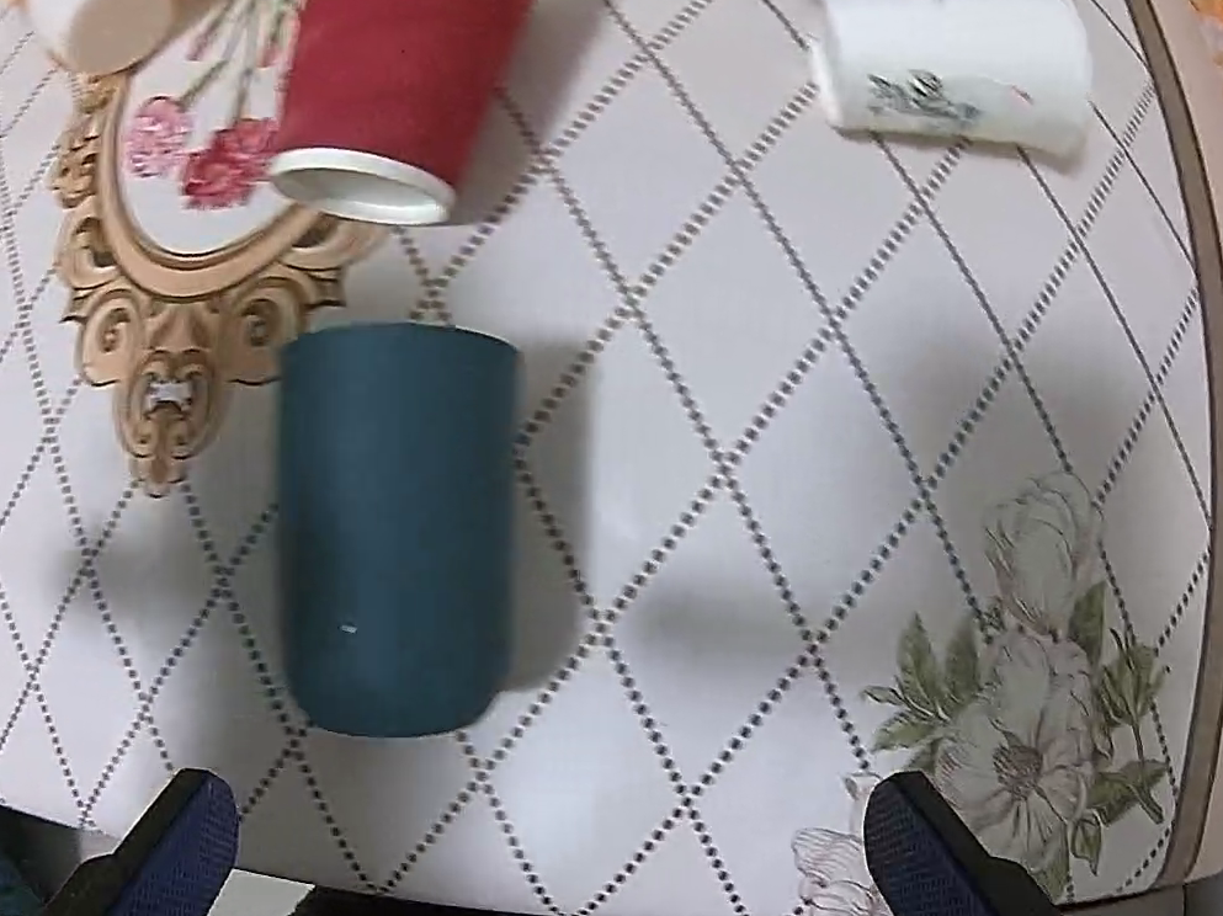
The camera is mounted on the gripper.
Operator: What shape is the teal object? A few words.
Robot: Cylinder with a rounded end
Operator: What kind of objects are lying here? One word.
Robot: Cups
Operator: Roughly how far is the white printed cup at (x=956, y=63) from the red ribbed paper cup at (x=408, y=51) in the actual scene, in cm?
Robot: about 17.2 cm
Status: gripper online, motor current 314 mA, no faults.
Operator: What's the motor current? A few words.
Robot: 314 mA
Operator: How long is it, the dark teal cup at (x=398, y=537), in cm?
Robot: about 10.6 cm
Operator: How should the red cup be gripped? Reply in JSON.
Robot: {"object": "red cup", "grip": "around the sides", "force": "gentle", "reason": "it could crush if squeezed hard"}
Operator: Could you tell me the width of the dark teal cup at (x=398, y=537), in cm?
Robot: about 6.5 cm
